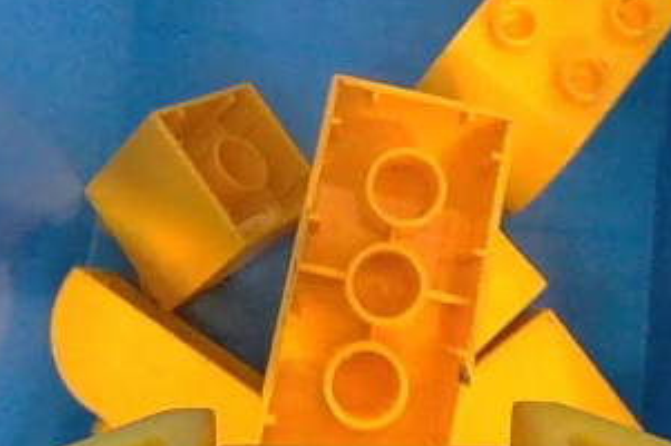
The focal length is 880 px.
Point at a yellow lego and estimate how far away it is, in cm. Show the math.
Pixel: (574, 18)
Endpoints: (483, 0), (615, 104)
Size in the image = √((615 − 483)² + (104 − 0)²) = 168 px
True size ≈ 3.1 cm
Distance = focal length × true size / size in the image = 880 × 3.1 / 168 = 16.2 cm
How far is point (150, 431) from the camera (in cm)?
8.3
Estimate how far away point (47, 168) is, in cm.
15.9
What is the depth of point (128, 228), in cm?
17.5
